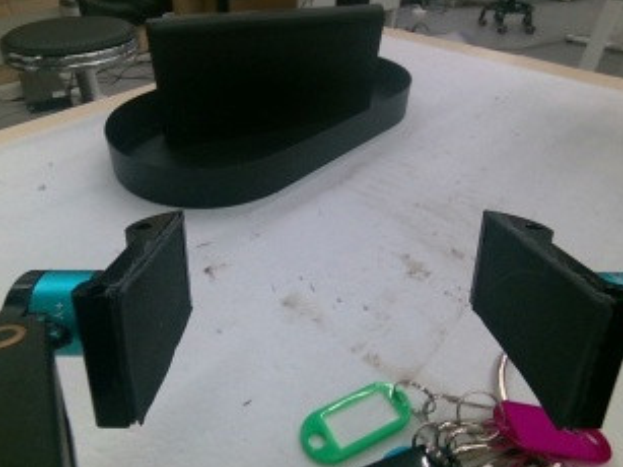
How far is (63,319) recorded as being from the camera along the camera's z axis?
0.076 m

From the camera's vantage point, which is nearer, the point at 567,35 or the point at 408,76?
the point at 408,76

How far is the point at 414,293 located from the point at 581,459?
0.327 feet

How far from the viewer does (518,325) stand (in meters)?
0.089

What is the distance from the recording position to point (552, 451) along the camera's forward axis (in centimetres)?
16.4

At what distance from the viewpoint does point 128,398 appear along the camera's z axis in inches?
2.90

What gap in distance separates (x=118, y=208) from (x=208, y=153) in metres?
0.091

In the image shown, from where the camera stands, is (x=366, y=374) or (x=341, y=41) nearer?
(x=366, y=374)

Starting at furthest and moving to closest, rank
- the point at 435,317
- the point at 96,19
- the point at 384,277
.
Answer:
the point at 96,19 > the point at 384,277 > the point at 435,317

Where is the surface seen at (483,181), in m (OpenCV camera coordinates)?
(0.127, -0.038, 0.331)

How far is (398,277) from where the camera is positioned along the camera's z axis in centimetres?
24.7

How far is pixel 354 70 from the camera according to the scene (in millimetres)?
380

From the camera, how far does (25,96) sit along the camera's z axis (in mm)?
1887

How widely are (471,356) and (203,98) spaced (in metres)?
0.260

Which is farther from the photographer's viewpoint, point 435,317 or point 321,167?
point 321,167

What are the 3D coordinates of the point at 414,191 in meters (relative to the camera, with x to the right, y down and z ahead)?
(0.073, -0.030, 0.317)

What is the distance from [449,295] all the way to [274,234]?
107 millimetres

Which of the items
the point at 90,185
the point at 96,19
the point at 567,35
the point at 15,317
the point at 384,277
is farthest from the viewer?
the point at 567,35

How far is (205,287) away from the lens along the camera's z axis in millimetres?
235

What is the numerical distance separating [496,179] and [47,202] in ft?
1.052

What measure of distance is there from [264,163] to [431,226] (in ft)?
0.376

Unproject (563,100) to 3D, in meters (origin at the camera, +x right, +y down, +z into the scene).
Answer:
(0.260, -0.138, 0.466)

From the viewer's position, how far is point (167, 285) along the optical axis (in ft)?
0.289
